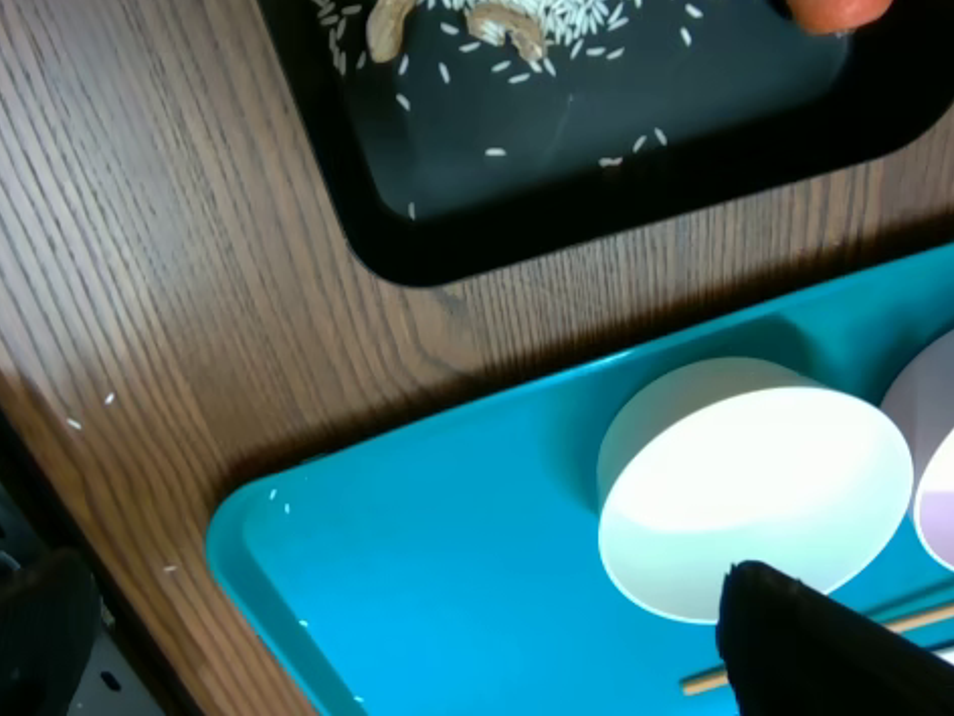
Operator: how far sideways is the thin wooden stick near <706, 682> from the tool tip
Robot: 171 mm right.
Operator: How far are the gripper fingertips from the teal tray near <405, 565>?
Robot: 246 mm.
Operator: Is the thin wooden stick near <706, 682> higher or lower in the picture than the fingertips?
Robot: Lower.
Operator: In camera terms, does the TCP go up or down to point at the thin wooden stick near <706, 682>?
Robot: Down.
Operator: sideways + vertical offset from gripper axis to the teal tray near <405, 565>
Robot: 2 mm left, 168 mm down.
